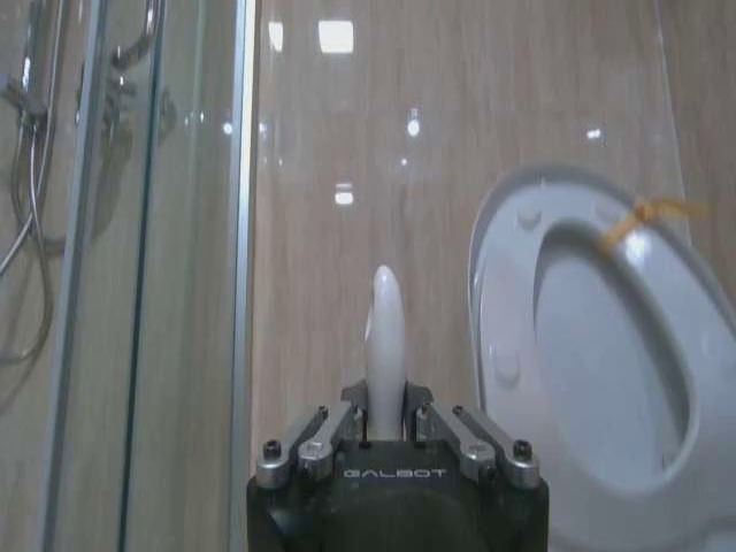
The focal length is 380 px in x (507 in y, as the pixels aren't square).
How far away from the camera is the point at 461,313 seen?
0.839 metres

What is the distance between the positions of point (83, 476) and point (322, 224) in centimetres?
57.8

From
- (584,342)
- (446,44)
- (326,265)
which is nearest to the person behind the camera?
(584,342)

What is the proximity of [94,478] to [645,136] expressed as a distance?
1204mm

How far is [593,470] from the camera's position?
18.20 inches

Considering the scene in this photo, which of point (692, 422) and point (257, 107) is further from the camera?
point (257, 107)

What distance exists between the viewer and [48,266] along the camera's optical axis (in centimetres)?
73.3

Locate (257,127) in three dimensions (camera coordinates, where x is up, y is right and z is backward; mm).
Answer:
(280, -279, -893)

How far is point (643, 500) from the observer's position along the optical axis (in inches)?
18.00

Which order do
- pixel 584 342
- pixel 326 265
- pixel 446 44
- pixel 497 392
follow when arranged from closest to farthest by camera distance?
pixel 497 392, pixel 584 342, pixel 326 265, pixel 446 44

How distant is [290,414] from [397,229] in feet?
1.281

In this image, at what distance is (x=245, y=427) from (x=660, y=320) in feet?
2.429

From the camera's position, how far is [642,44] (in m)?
0.993

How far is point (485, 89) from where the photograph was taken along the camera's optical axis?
942 mm

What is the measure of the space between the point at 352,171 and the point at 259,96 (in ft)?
0.886

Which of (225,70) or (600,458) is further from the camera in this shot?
(225,70)

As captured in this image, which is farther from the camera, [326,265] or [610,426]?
[326,265]

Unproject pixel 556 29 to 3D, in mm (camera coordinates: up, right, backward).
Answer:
(508, 489, -989)

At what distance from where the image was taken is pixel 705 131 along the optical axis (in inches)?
33.87

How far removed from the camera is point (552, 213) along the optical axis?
59.2 centimetres

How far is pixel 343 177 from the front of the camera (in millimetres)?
893

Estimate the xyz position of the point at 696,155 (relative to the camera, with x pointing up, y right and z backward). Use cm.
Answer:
(22.7, 77.0, -88.2)

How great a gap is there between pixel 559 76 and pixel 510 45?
141mm
